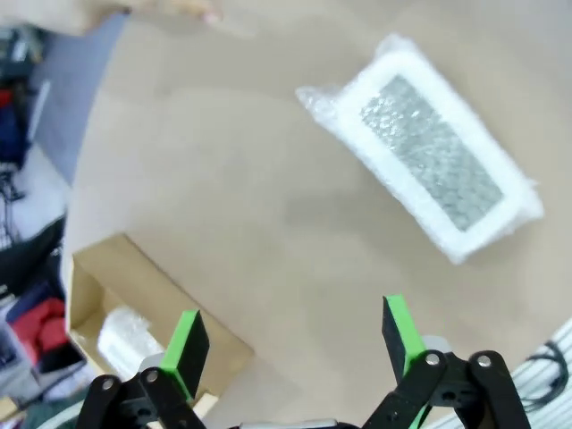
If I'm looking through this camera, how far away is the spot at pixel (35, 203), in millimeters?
2245mm

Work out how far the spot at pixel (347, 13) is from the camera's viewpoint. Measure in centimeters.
23.4cm

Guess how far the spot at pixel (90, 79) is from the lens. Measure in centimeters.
158.8cm

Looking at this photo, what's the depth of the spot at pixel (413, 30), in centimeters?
22.0cm

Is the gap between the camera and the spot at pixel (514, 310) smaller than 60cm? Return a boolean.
True

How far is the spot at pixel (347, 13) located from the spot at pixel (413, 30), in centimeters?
5.7cm

